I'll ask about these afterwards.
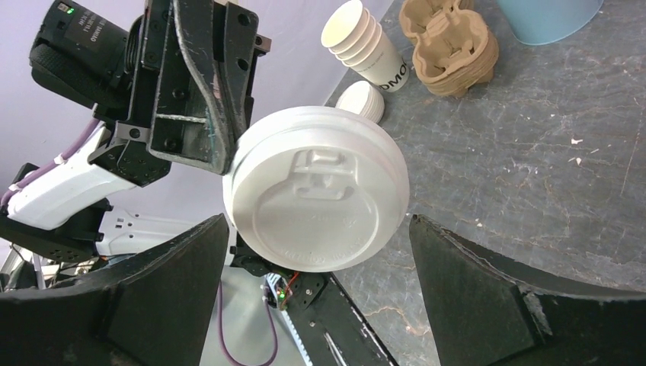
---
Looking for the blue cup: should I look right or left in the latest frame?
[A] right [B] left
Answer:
A
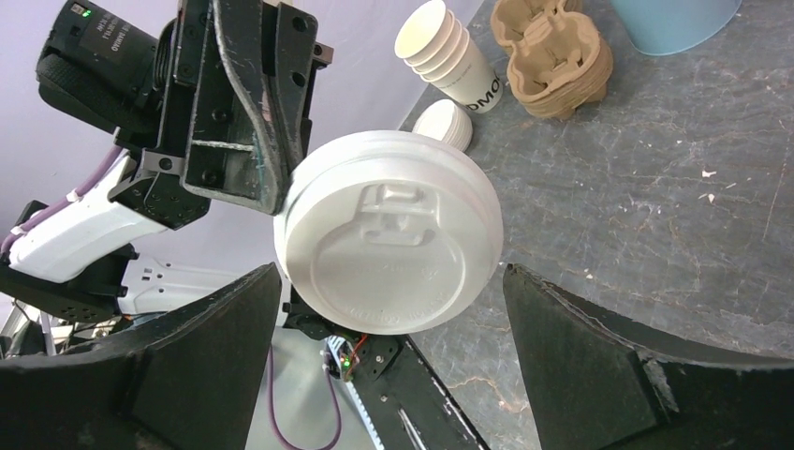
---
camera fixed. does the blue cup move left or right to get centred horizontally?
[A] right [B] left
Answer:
B
